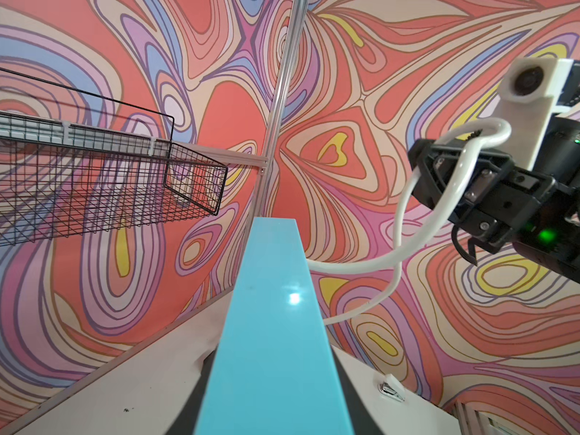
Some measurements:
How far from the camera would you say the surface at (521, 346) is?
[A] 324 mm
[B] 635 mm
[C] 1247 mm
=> B
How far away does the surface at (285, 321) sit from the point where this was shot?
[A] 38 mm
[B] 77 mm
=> B
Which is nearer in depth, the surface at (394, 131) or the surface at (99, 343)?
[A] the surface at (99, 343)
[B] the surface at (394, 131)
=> A
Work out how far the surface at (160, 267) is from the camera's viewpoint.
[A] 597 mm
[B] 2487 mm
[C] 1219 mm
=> A
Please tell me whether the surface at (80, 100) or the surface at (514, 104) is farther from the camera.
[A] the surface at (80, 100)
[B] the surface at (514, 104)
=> A
